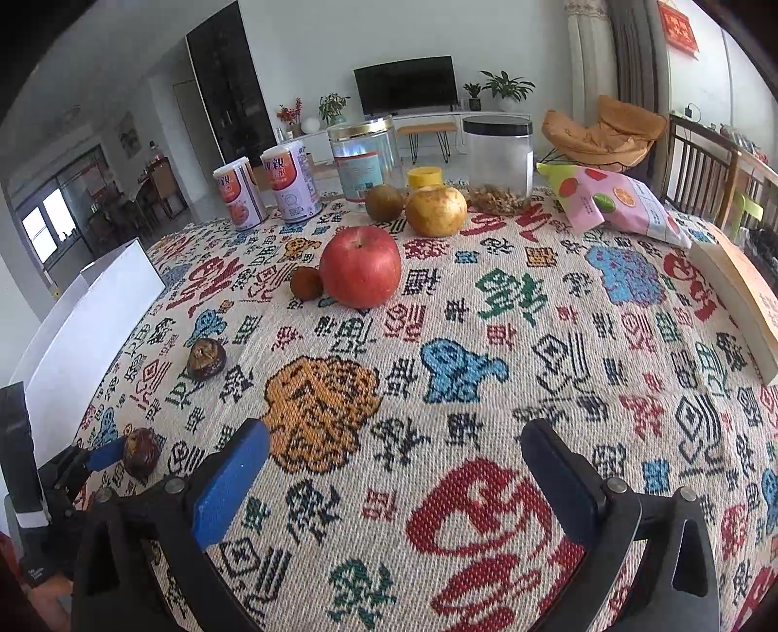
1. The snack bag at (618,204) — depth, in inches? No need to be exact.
9 inches.
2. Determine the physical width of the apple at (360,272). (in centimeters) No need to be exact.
Around 6 centimeters, I'd say.
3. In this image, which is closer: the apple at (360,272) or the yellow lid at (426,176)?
Closer: the apple
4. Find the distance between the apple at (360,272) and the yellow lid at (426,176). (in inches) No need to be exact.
Just about 8 inches.
